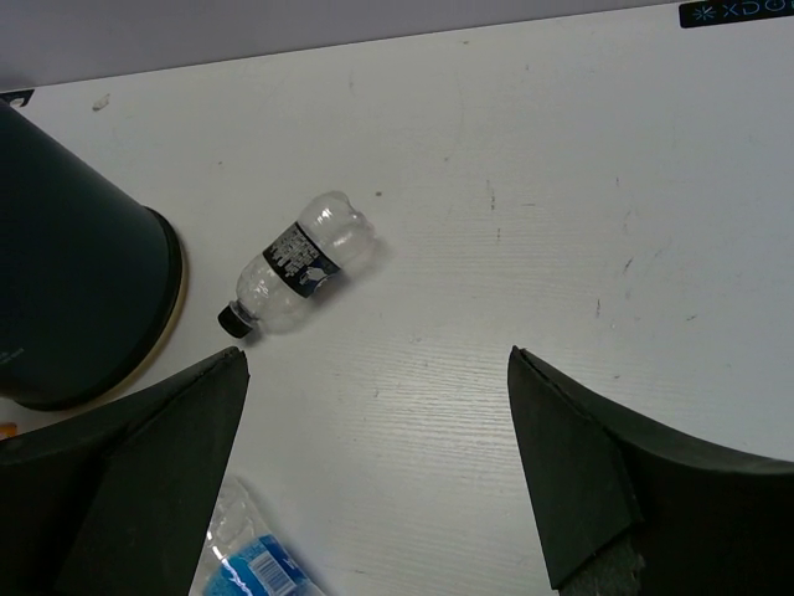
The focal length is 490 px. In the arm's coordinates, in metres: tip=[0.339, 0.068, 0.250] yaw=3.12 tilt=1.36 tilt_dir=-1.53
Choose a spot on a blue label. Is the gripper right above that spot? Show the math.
Blue label: at (261, 570)
Spot straight below the gripper: (476, 467)
Error right in the image ≈ -0.137 m
Error up in the image ≈ -0.067 m
Image right, in the arm's axes = (cos(yaw), sin(yaw)) = (cos(3.12), sin(3.12)) = (-1.000, 0.022)
Image up, in the arm's axes = (-sin(yaw), cos(yaw)) = (-0.022, -1.000)
Move = error right × image right + error up × image up = -0.137 × (-1.000, 0.022) + (-0.067) × (-0.022, -1.000) = (0.138, 0.064) m
Target = tip + move = (0.339, 0.068) + (0.138, 0.064) = (0.477, 0.132) m
Length of the move = √(0.138² + 0.064²) = 0.152 m
Lined up (within 0.02 m)? 0.152 ≥ 0.02, so no
